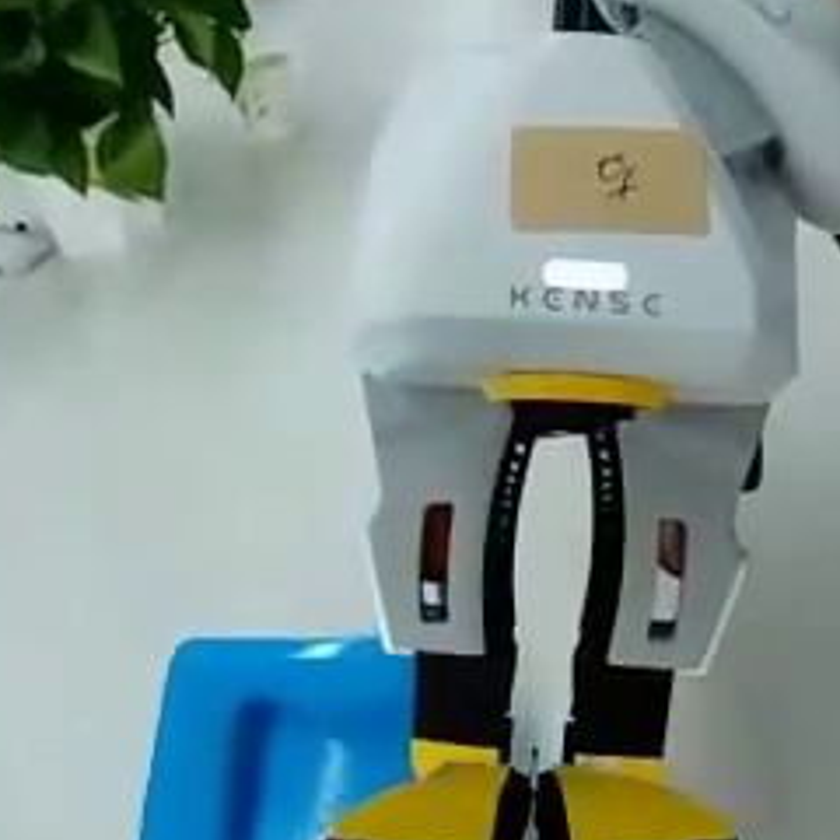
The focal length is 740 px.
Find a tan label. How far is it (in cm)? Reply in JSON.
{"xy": [575, 176], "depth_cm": 8.9}
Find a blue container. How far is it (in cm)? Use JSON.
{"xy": [281, 729], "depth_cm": 28.7}
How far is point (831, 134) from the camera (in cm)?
9.2
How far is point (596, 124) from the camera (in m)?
0.091
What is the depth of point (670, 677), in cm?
15.3
